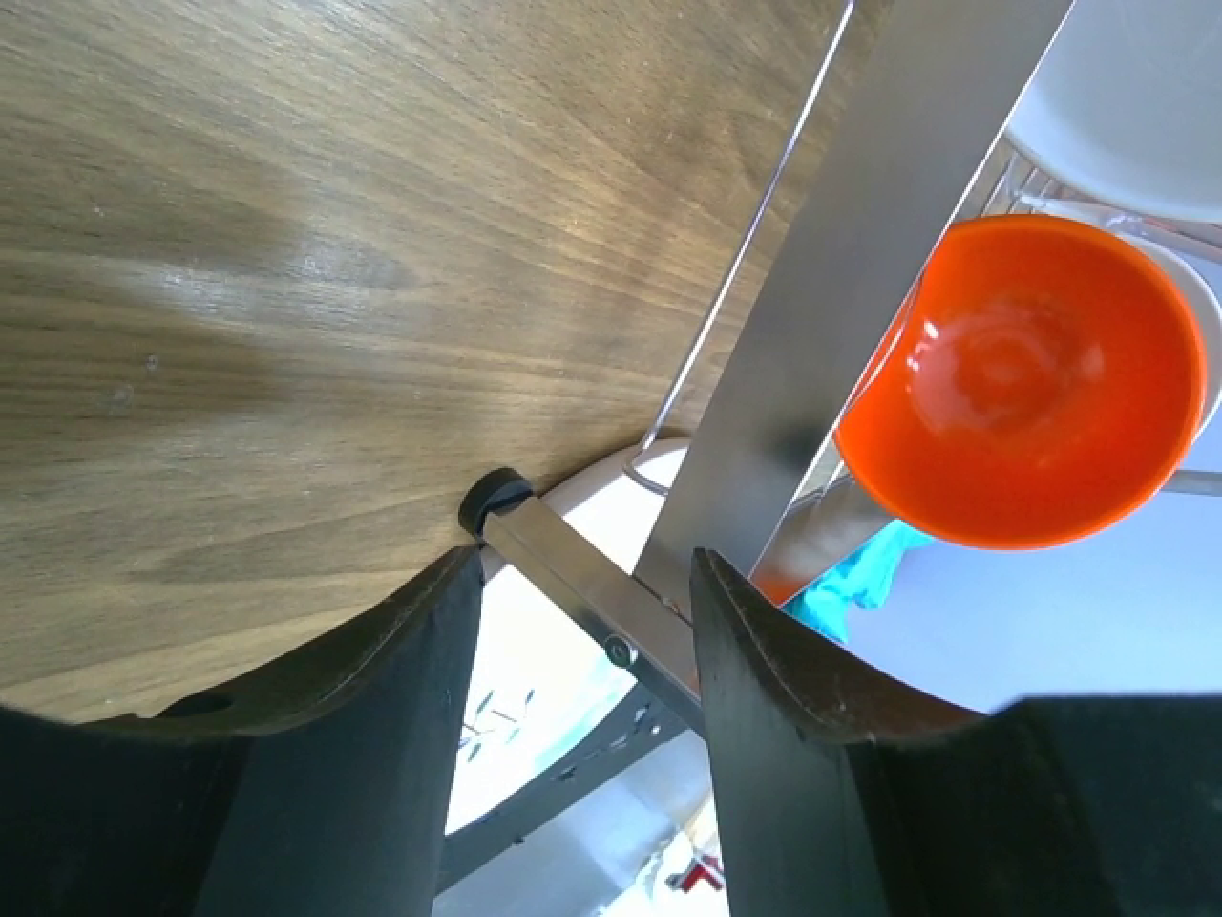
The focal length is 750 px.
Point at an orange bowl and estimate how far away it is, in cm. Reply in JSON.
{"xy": [1022, 383], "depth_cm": 25.2}
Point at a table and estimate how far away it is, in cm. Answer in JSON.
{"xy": [287, 249], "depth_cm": 13.2}
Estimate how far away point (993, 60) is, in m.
0.128
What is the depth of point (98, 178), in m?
0.105
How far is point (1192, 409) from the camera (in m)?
0.215
